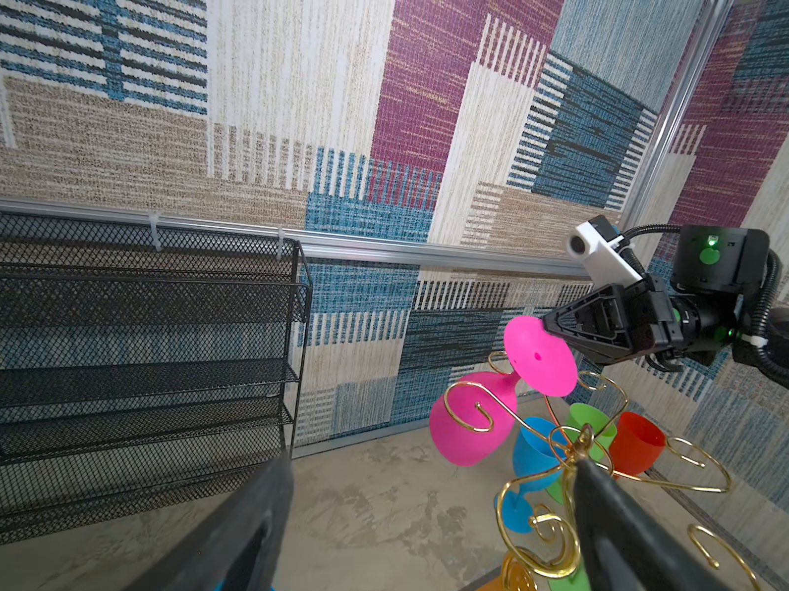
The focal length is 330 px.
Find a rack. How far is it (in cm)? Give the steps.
Position in the image: (121, 427)
Edges: (143, 220), (143, 510)
Size in pixels = 510 − 220 = 290 px
Physical size ≈ 36.4 cm
Distance from the camera = focal length × physical size / size in pixels = 330 × 36.4 / 290 = 41.4 cm
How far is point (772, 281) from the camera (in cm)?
30.6
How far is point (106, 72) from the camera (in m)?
0.339
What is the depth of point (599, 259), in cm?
35.9
